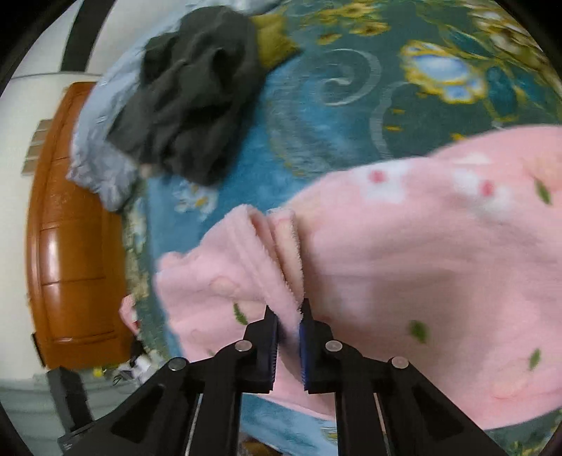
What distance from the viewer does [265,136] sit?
226 mm

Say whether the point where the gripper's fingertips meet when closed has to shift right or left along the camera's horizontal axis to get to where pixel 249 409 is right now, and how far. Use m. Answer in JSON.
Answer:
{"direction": "left", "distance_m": 0.049}

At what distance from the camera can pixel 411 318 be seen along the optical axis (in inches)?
3.90

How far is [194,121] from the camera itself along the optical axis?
21.6 cm

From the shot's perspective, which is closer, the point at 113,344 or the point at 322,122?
the point at 322,122

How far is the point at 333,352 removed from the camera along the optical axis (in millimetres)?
72

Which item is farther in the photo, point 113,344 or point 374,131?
point 113,344

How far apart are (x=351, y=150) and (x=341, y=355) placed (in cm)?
15.4

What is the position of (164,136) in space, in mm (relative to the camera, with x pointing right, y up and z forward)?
(-149, 137, 220)

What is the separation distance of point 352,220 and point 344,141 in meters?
0.093

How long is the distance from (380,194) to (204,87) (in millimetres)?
214

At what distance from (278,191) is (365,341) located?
0.161 m

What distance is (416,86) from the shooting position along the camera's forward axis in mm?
114

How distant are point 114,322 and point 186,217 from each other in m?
0.893

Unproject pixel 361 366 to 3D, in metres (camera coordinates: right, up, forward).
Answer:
(0.027, -0.042, 0.064)

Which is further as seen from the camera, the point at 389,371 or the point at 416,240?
the point at 416,240

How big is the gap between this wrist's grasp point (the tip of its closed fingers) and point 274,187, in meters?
0.133

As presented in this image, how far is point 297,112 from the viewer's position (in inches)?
7.68

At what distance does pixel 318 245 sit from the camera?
122 millimetres

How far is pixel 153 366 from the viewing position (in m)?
0.667

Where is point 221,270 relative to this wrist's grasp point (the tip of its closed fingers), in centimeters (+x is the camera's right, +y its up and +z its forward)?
(-4.1, 2.0, 0.7)

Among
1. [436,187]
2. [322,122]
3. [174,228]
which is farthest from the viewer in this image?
[174,228]

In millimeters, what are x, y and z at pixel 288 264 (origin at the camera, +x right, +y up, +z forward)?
(3, -11, 117)

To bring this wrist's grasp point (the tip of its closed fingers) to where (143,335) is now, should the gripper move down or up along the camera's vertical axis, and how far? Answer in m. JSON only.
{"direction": "down", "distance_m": 0.357}

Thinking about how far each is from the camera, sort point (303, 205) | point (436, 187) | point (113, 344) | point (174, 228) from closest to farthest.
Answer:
point (436, 187) → point (303, 205) → point (174, 228) → point (113, 344)

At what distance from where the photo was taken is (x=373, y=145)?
148 mm

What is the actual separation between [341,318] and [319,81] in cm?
21.8
